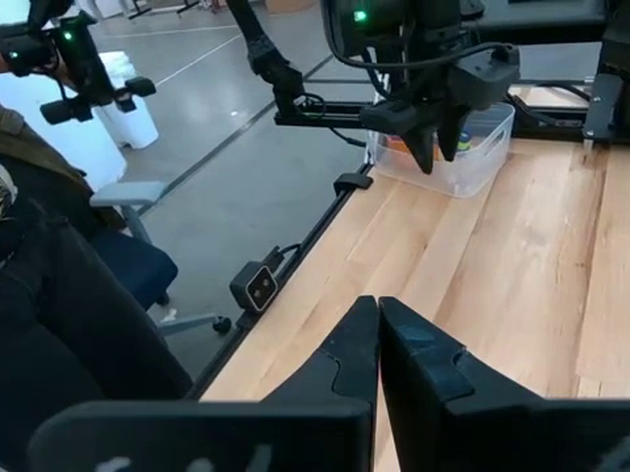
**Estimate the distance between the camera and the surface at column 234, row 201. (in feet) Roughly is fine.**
8 feet

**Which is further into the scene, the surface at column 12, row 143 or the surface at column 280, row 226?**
the surface at column 280, row 226

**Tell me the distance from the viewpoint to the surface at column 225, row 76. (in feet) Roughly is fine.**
13 feet

